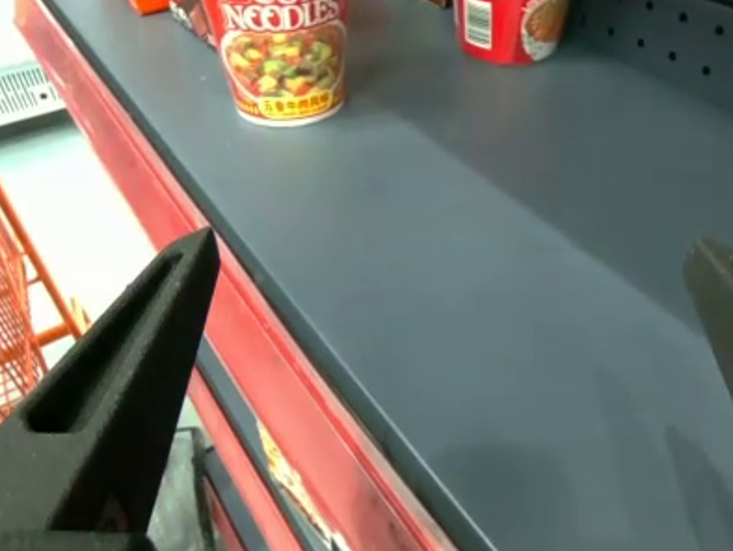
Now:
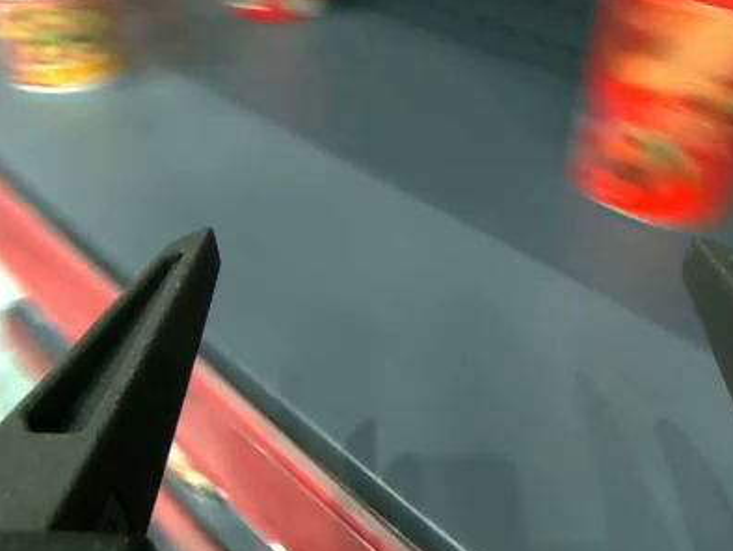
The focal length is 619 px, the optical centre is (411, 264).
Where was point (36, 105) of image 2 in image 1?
[246, 135]
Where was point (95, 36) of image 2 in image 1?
[318, 69]
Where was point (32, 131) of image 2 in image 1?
[243, 167]
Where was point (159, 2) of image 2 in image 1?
[370, 27]
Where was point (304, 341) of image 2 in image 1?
[558, 510]
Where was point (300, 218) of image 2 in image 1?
[542, 327]
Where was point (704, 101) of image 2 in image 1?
out of view
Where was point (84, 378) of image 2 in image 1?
on the gripper
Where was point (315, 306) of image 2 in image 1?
[569, 459]
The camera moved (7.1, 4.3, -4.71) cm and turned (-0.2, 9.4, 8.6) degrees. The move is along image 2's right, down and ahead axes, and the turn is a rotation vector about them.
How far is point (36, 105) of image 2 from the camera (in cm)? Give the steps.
In image 1: (246, 135)
Lens distortion: small
With the camera's turn undone = (246, 135) rotated by (0.2, -9.4, -8.6) degrees = (112, 160)
Disparity in x = 112 - 36 = 76 px
Pixels from centre = 112 - 411 = -299 px
Depth = (focal length × move right - pixels from centre × move ahead) / disparity = (619 × 7.1 - (-299) × (-4.71)) / 76 = (4394.9 - 1408.29) / 76 = 2986.61 / 76 = 39.3 cm
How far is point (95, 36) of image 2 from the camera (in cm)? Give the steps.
In image 1: (318, 69)
Lens distortion: small
With the camera's turn undone = (318, 69) rotated by (0.2, -9.4, -8.6) degrees = (181, 83)
Disparity in x = 181 - 95 = 86 px
Pixels from centre = 181 - 411 = -230 px
Depth = (focal length × move right - pixels from centre × move ahead) / disparity = (619 × 7.1 - (-230) × (-4.71)) / 86 = (4394.9 - 1083.3) / 86 = 3311.6 / 86 = 38.5 cm
